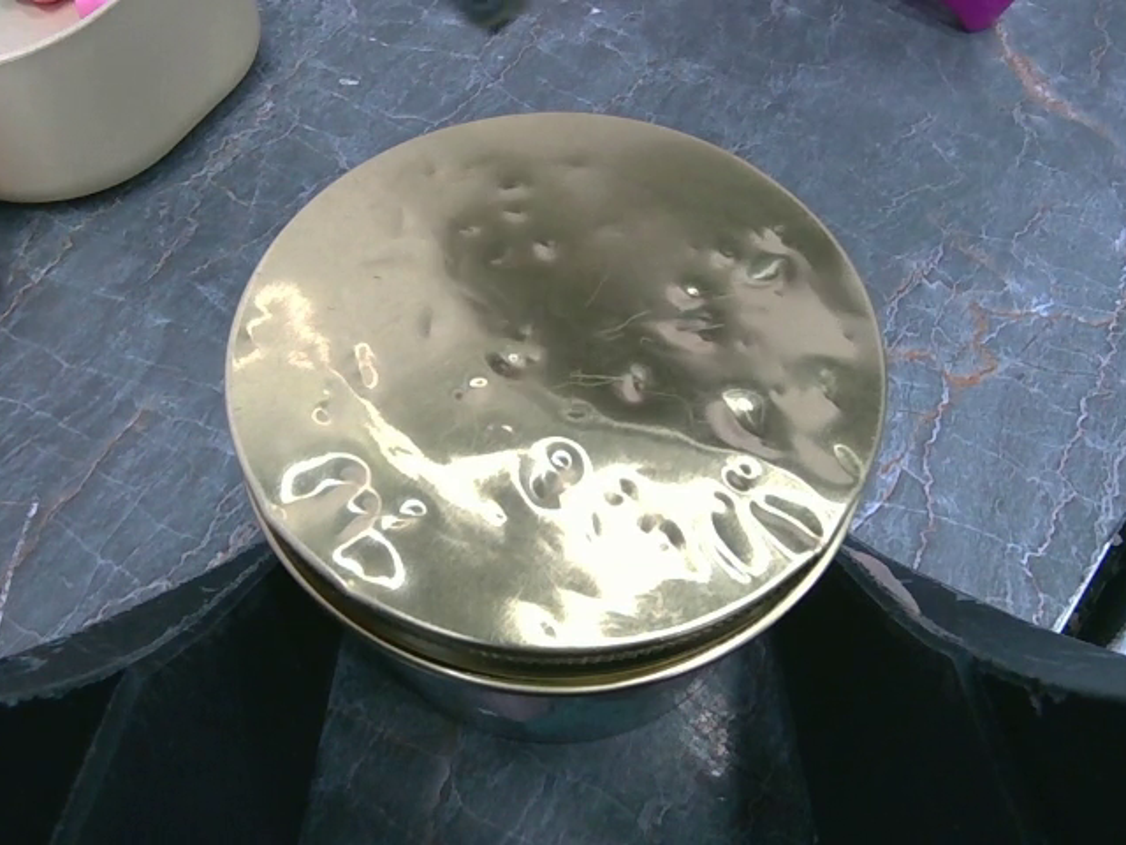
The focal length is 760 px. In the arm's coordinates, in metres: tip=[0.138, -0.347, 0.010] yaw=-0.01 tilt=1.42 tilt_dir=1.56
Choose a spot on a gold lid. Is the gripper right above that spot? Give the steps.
Gold lid: pixel (555, 356)
Where the gripper would land: (560, 520)
Gap right in the image: about 0.000 m
Gap up in the image: about -0.007 m, ignoring height (the point only appears above the landing spot because of the viewpoint)
Image right, in the arm's axes = (cos(yaw), sin(yaw)) = (cos(-0.01), sin(-0.01)) = (1.000, -0.010)
Image up, in the arm's axes = (-sin(yaw), cos(yaw)) = (0.010, 1.000)
Move = gap right * image right + gap up * image up = 0.000 * (1.000, -0.010) + (-0.007) * (0.010, 1.000) = (0.000, -0.007) m
Target = tip + move = (0.138, -0.347) + (0.000, -0.007) = (0.138, -0.354) m
Distance to move = sqrt(0.000^2 + (-0.007)^2) = 0.007 m
Lined up (within 0.02 m)? 0.007 < 0.02, so yes
